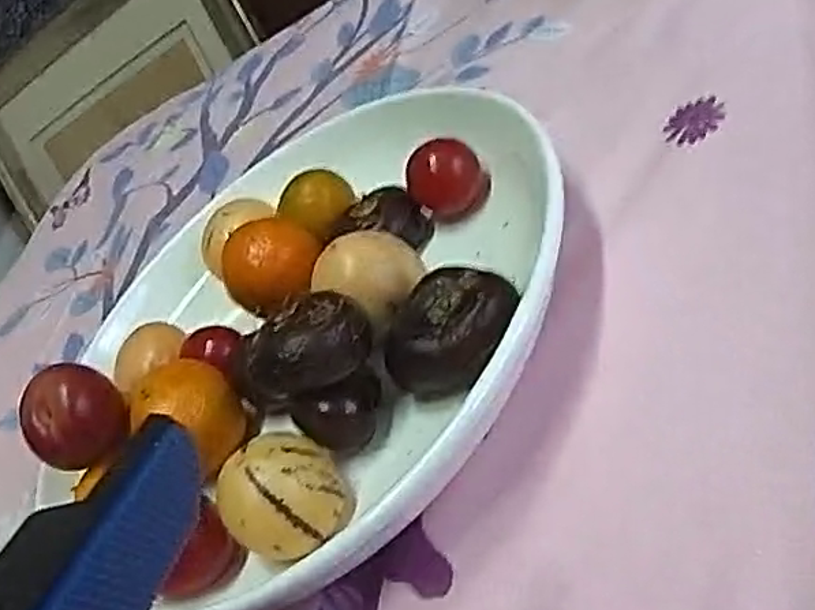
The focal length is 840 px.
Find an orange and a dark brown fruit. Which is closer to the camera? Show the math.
Orange: at (270, 254), depth ≈ 31.7 cm
Dark brown fruit: at (452, 322), depth ≈ 24.9 cm
Depths: 24.9 < 31.7
Answer: dark brown fruit
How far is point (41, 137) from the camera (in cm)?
134.8
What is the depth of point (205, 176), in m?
0.528
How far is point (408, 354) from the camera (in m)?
0.252
